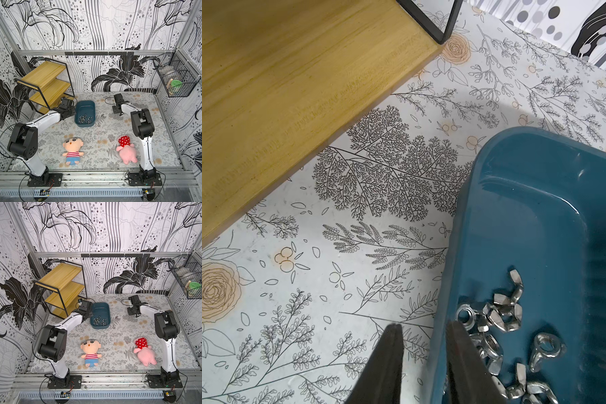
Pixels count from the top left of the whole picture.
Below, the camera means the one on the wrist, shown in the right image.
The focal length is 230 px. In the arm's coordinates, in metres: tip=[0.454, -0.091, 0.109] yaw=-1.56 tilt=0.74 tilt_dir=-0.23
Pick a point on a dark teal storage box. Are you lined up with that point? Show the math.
Dark teal storage box: pixel (566, 244)
Where the gripper would land if lowered straight down: (394, 298)
Offset right in the picture ~ 0.168 m
Offset up in the picture ~ 0.042 m
Picture right, in the arm's axes = (cos(yaw), sin(yaw)) = (cos(-1.56), sin(-1.56)) = (0.011, -1.000)
Picture up, in the arm's axes = (-sin(yaw), cos(yaw)) = (1.000, 0.011)
Move = offset right * picture right + offset up * picture up = 0.168 * (0.011, -1.000) + 0.042 * (1.000, 0.011) = (0.044, -0.168) m
Goal = tip + move = (0.454, -0.091) + (0.044, -0.168) = (0.498, -0.259) m
Distance to move = sqrt(0.044**2 + (-0.168)**2) = 0.174 m
Lined up (within 0.02 m)? 0.174 >= 0.02, so no
